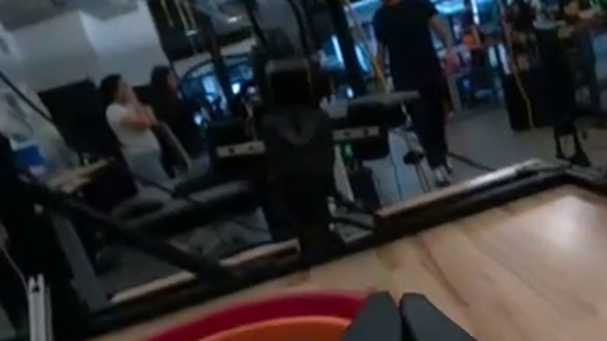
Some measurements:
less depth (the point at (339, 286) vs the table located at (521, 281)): the table located at (521, 281)
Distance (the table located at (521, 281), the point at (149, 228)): 90.4 cm
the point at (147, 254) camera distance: 74.3 cm
